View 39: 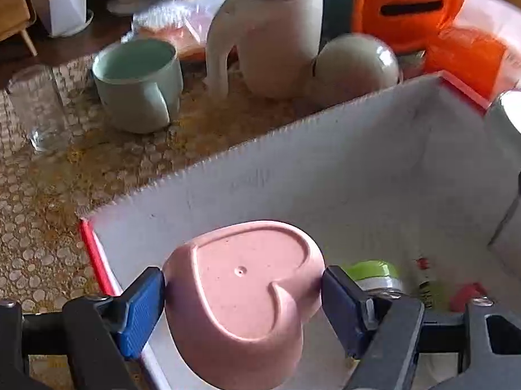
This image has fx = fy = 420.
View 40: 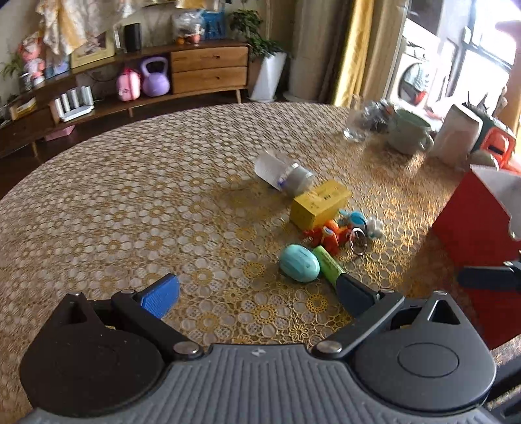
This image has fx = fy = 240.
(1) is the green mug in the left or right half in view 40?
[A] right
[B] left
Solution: [A] right
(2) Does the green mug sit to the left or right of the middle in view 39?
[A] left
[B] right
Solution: [A] left
